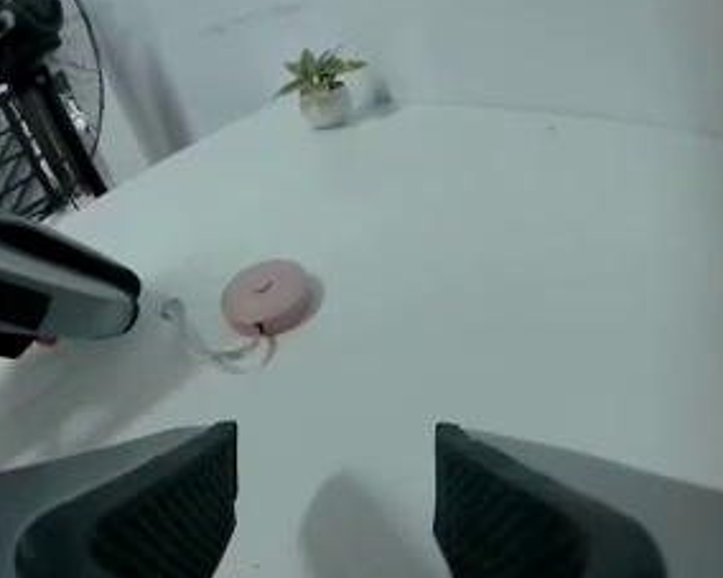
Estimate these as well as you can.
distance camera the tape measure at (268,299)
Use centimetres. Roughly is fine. 20 cm
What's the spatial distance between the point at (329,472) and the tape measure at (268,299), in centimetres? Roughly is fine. 9 cm
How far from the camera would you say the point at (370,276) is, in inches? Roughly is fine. 8 in
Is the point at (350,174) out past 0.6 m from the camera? no
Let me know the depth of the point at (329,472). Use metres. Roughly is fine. 0.14 m
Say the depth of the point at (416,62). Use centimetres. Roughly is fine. 39 cm
